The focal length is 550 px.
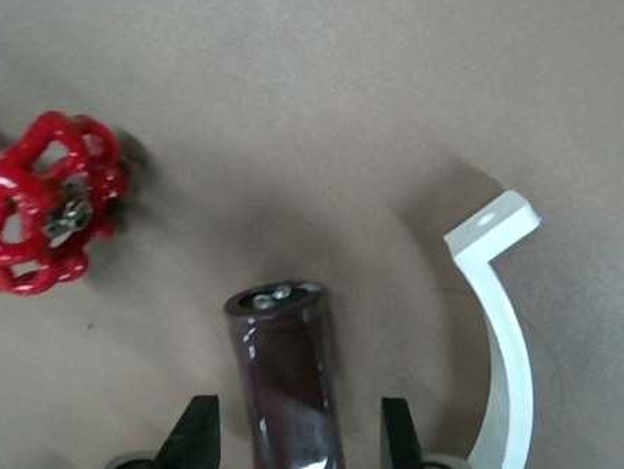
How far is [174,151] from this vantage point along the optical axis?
0.174m

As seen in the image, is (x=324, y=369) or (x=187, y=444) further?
(x=324, y=369)

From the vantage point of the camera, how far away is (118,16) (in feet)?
0.546

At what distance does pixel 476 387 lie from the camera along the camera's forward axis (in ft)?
0.603

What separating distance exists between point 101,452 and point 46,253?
91 mm

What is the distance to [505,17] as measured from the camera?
0.160 meters

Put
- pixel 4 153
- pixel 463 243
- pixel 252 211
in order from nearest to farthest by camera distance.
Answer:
pixel 4 153 < pixel 463 243 < pixel 252 211

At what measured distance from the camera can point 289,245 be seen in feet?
0.584

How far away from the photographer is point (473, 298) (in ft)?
0.583

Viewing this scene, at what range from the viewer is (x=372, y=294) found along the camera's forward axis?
179 millimetres

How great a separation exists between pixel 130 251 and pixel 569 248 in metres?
0.141

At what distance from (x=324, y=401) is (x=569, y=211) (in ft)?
0.316

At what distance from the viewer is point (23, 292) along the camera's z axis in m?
0.147

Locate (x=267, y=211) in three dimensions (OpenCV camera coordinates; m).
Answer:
(-0.014, -0.007, 0.176)

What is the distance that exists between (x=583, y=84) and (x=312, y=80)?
8.1 cm

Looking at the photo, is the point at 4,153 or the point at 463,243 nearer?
the point at 4,153

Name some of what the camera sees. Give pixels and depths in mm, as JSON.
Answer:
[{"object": "white arc bracket", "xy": [503, 331], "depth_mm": 154}, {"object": "electrolytic capacitor", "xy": [288, 387], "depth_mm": 161}, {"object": "red-handled brass valve", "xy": [32, 220], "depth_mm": 135}]

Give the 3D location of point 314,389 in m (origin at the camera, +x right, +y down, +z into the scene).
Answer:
(0.001, 0.046, 0.164)
